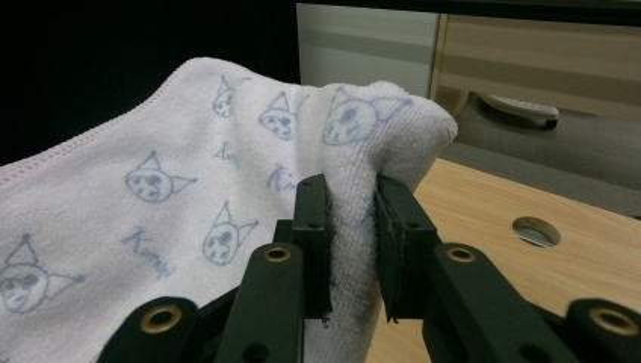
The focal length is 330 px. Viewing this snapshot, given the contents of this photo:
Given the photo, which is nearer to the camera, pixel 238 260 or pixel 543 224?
pixel 238 260

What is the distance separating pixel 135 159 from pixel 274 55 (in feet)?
4.233

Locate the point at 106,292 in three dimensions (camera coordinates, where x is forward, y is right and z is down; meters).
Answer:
(0.115, -0.075, 0.039)

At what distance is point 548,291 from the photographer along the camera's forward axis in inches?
12.59

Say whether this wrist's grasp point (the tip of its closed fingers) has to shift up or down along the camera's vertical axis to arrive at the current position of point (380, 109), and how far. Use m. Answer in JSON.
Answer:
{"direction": "up", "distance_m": 0.027}

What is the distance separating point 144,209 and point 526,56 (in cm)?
139.8

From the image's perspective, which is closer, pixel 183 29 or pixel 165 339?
pixel 165 339

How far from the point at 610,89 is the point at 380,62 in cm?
82.1

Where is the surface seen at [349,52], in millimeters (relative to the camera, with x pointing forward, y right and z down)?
(1490, 137, -585)

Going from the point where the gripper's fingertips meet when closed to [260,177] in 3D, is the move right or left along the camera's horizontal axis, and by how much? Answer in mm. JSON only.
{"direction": "left", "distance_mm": 33}

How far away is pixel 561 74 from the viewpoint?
3.763 feet

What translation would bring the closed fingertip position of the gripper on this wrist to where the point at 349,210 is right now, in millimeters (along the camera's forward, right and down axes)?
(-20, 0, 2)

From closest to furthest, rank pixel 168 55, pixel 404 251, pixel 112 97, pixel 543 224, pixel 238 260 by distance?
pixel 404 251 → pixel 238 260 → pixel 543 224 → pixel 112 97 → pixel 168 55

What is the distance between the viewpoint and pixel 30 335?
10.3 cm

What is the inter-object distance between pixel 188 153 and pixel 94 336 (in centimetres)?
8.5

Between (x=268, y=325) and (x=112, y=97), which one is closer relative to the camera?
(x=268, y=325)

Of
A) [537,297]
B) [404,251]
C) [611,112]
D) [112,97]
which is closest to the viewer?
[404,251]

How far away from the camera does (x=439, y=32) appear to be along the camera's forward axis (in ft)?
4.173

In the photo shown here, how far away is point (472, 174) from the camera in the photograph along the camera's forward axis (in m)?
0.473

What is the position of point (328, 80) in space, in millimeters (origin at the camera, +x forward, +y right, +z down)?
(1630, 44, -497)

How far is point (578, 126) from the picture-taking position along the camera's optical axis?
5.425ft

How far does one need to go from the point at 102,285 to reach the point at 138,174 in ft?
0.172

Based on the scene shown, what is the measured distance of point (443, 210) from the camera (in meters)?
0.417

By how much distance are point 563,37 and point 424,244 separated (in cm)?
138.0

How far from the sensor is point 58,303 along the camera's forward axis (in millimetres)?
109

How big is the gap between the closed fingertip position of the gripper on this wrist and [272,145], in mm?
45

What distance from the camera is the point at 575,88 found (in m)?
1.146
